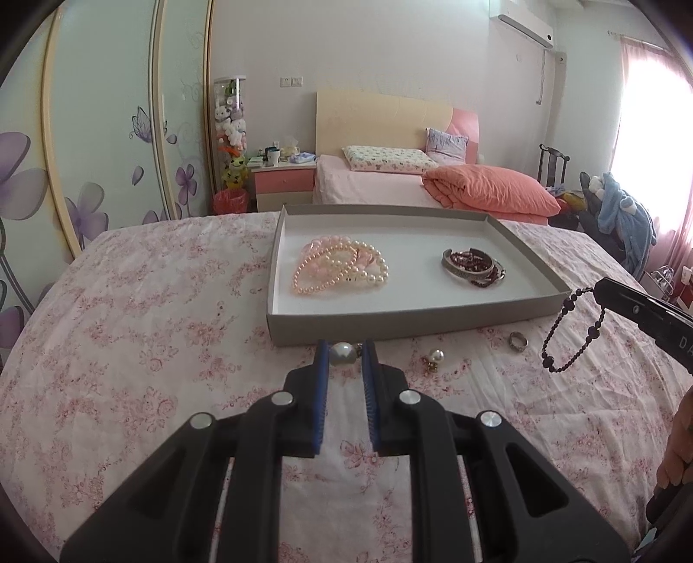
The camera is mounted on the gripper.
### Of pixel column 373, row 229 and pixel column 458, row 335, which one is farther from the camera?
pixel column 373, row 229

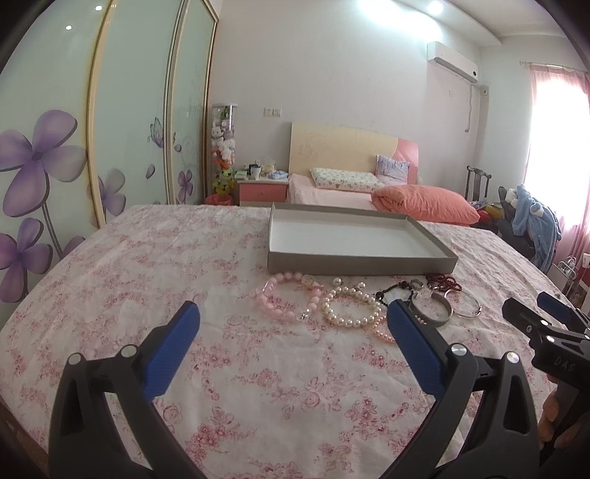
### Of pixel column 148, row 159 and pixel column 434, row 279, which one is farther from the camera?
pixel column 148, row 159

